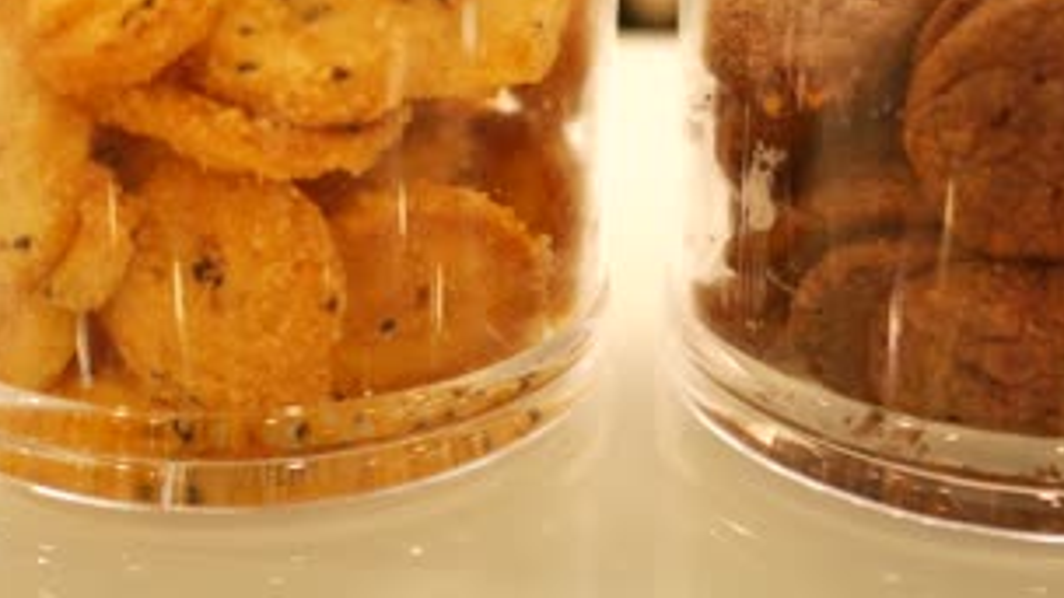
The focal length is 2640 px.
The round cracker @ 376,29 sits 40.7 centimeters from the camera.
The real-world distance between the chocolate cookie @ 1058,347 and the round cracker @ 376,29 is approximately 11.5 centimeters.
